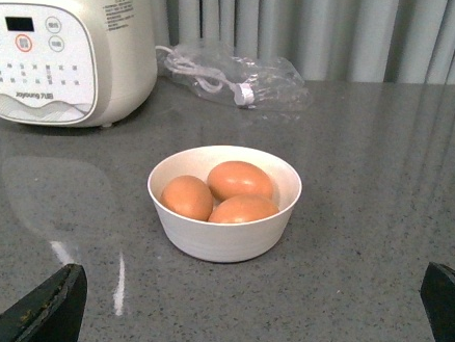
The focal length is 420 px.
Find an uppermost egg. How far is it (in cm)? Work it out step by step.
Position in the image: (240, 179)
Endpoints: (207, 180), (270, 179)
Apparent size = √((270 − 207)² + (180 − 179)²) = 63 px
Real size ≈ 5.3 cm
Distance = focal length × real size / apparent size = 420 × 5.3 / 63 = 35.3 cm
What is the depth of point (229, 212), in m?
0.293
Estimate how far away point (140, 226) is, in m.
0.347
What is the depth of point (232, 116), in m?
0.557
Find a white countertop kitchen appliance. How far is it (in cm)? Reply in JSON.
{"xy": [57, 44], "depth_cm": 43.3}
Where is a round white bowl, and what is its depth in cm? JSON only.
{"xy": [224, 230], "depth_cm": 27.7}
